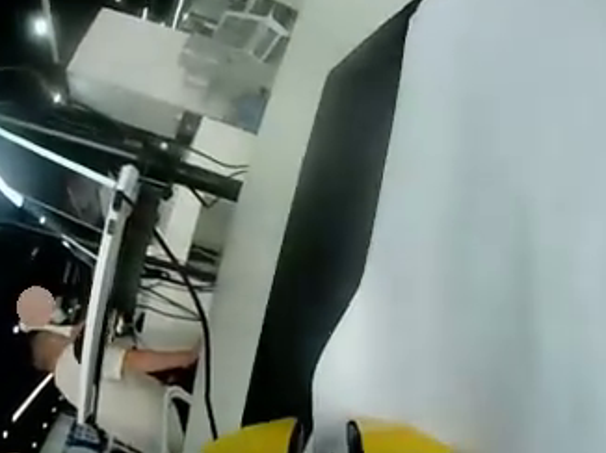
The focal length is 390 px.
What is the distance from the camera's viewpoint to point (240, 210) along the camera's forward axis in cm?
42.7

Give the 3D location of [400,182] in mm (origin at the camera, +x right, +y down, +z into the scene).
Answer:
(39, -18, 155)

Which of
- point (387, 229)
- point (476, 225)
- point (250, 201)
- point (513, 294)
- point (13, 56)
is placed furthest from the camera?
point (13, 56)

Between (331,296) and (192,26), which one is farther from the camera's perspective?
(192,26)

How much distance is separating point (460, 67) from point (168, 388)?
1.50 metres

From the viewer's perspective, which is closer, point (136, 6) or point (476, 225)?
point (476, 225)

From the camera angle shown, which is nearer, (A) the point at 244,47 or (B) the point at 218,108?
(A) the point at 244,47

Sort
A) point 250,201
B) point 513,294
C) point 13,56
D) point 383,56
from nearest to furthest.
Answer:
point 513,294
point 383,56
point 250,201
point 13,56

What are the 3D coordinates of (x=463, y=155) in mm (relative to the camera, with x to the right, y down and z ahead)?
(53, -24, 122)

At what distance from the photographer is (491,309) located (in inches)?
3.58

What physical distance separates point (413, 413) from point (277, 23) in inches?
121.26

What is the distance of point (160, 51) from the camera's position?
3.89m

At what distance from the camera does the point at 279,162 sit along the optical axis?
13.27 inches

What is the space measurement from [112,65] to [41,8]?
114.5 cm

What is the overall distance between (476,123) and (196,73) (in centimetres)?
397.8

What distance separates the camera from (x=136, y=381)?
4.289 feet

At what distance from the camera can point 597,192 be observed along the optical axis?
7.0cm

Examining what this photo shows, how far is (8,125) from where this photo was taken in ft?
1.02

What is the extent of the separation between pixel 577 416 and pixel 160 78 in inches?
174.48

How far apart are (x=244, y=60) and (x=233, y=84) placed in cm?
42.1

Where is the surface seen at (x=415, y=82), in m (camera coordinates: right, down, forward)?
(0.051, -0.067, 0.168)

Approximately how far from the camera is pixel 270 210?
0.32 meters

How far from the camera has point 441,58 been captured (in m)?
0.15
